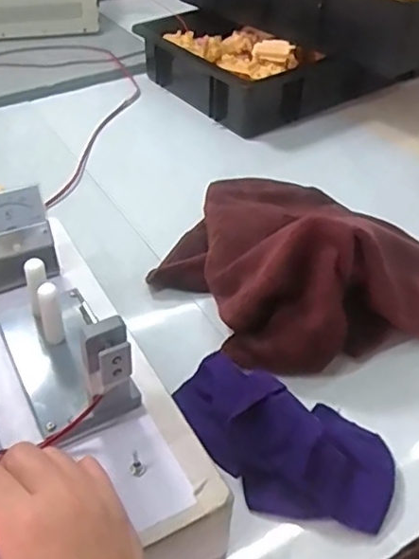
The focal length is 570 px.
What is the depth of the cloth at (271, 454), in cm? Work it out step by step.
Endpoints: (173, 394), (387, 512)
Physical span ≈ 17.9 cm
Apparent span = √((387 − 173)² + (512 − 394)²) = 244 px
Depth = focal length × physical span / apparent span = 570 × 17.9 / 244 = 41.8 cm
